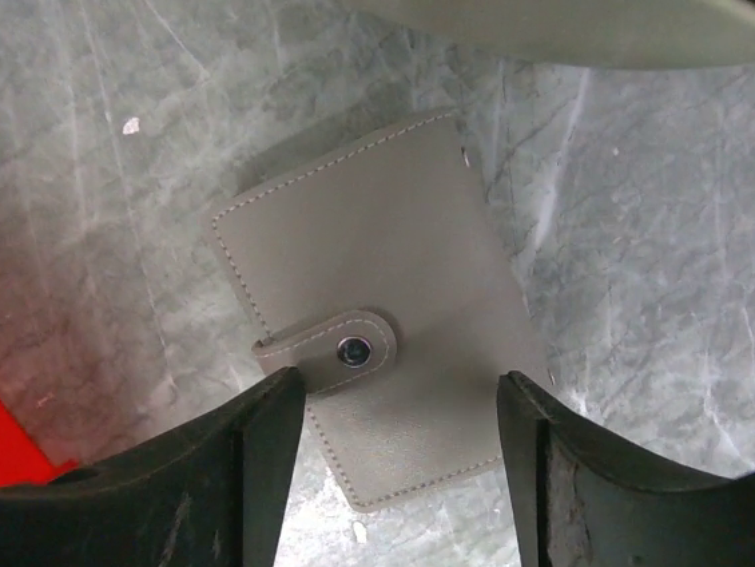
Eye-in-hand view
Does a 10 cm opening suffice to grasp the card holder across its width? Answer yes or no.
yes
What depth would a depth sensor at the camera report for the card holder (centimetres)?
14.9 cm
